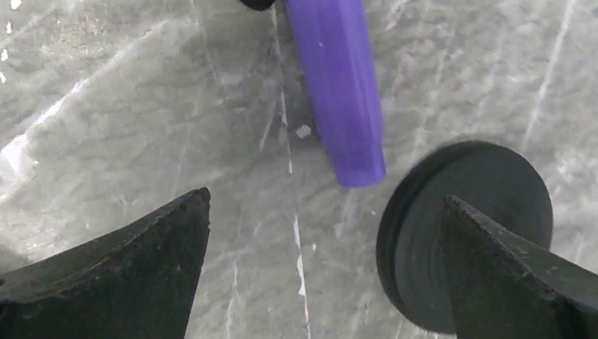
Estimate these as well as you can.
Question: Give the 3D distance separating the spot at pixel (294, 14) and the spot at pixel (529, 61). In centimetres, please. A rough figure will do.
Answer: 15 centimetres.

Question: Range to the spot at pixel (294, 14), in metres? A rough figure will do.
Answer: 0.19 metres.

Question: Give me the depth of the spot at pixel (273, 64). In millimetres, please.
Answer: 220 millimetres.

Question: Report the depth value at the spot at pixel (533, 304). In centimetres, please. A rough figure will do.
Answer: 7 centimetres.

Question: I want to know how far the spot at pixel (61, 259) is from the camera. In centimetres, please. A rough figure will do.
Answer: 9 centimetres.

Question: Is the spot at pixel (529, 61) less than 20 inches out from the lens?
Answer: Yes.

